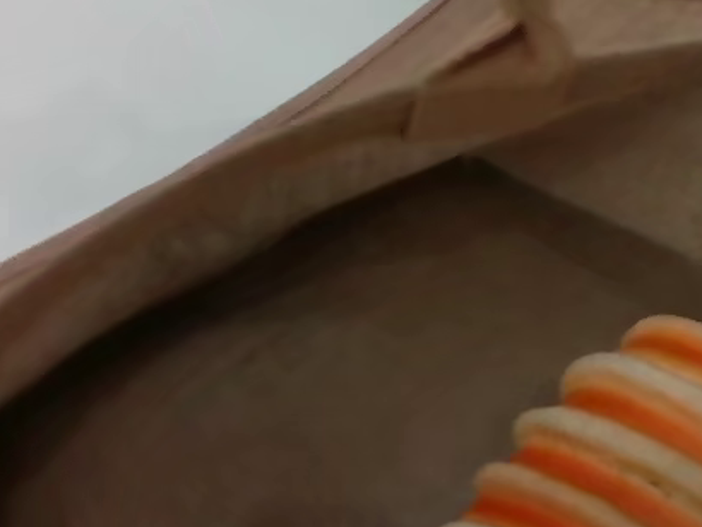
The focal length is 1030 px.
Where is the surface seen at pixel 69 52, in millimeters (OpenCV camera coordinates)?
(-163, -122, 593)

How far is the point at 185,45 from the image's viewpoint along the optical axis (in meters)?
0.558

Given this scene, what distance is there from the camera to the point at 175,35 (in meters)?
0.569

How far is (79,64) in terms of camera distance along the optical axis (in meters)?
0.580

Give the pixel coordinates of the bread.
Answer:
(615, 510)

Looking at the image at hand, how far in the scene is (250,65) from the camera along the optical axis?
52.5cm

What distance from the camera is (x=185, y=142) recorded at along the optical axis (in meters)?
0.498

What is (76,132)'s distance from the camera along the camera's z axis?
0.533 m

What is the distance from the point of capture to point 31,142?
1.771 ft

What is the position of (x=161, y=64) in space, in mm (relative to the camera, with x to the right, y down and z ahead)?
(-102, -108, 553)

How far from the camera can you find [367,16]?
0.522m
